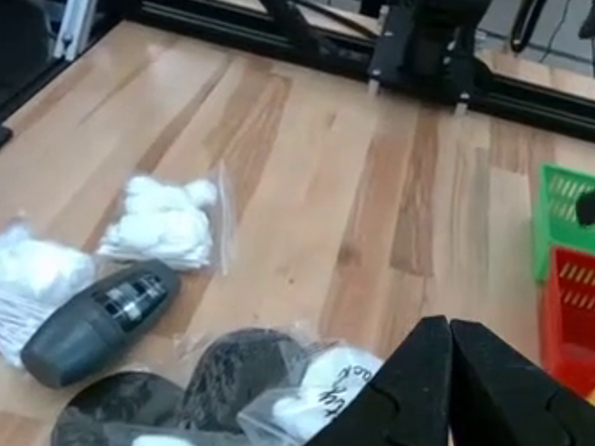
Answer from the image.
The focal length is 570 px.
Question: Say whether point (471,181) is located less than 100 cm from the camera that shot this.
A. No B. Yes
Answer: B

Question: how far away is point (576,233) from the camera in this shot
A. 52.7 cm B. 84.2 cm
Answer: A

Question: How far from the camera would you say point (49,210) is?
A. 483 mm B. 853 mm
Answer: A

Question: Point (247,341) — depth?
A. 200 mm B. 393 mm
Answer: B

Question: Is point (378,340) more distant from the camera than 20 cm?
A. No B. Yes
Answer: B

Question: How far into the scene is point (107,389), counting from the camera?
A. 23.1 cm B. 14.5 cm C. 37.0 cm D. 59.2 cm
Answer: C

